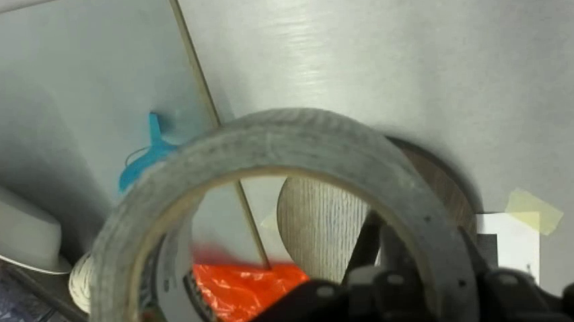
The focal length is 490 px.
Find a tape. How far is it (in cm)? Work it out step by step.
Pixel: (526, 208)
Endpoints: (509, 197), (557, 226)
Size in the image = sqrt((557 - 509)**2 + (226 - 197)**2) = 56 px
Actual size ~ 4.5 cm
Distance = focal length * actual size / size in the image = 490 * 4.5 / 56 = 39.4 cm
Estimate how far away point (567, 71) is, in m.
0.319
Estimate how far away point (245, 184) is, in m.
0.443
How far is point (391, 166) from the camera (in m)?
0.122
